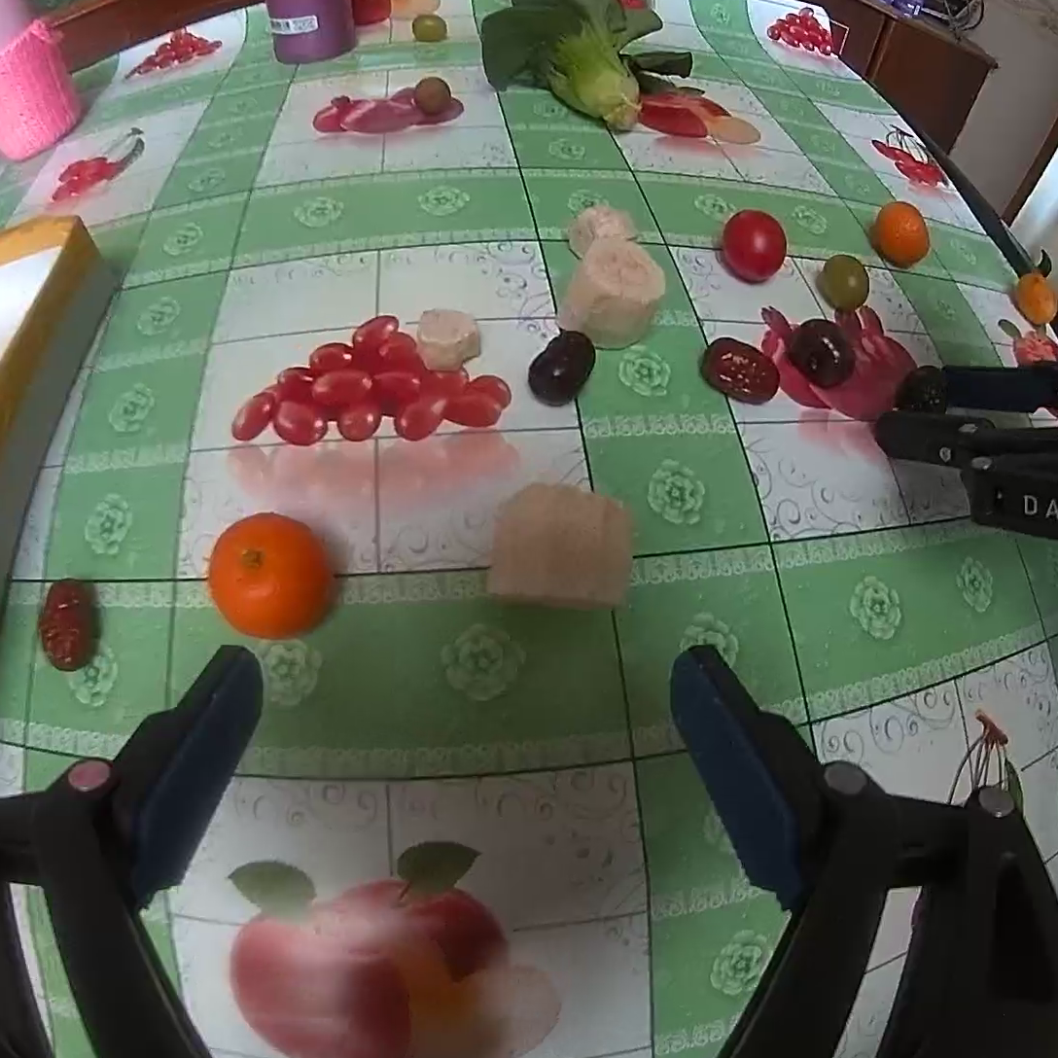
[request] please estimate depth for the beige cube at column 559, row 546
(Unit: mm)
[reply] ~146 millimeters
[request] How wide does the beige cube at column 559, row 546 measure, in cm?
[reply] ~3.6 centimeters
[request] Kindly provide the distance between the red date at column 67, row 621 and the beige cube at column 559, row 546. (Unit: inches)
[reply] ~5.9 inches
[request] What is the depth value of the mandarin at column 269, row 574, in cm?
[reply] ~14.8 centimeters
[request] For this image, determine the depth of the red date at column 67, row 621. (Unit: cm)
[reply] ~15.4 centimeters
